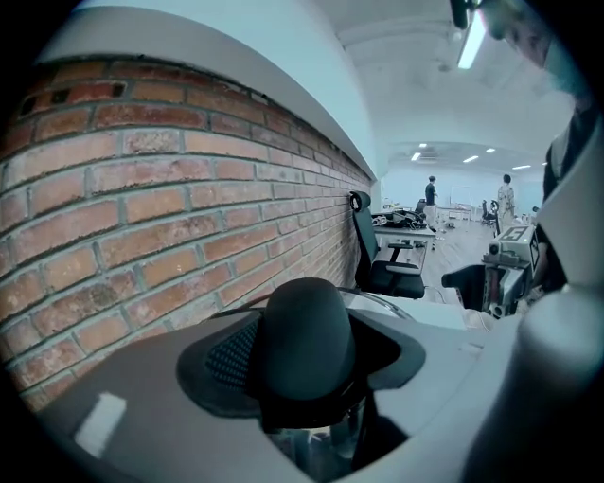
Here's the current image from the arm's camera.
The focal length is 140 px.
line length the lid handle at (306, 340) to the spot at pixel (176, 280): 271 millimetres.
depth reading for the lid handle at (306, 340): 86 millimetres.
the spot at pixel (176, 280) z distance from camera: 213 millimetres.
